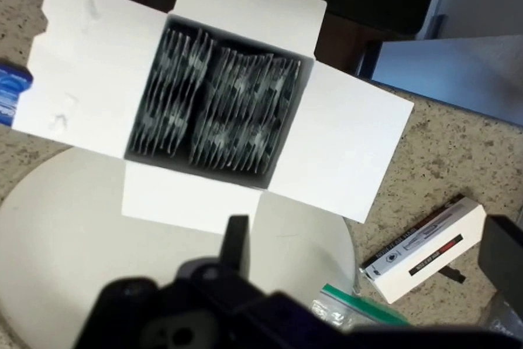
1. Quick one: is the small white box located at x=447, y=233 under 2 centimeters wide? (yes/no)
no
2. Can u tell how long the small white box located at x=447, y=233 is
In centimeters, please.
15.6 centimeters
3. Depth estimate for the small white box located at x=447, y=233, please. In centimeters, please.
49.7 centimeters
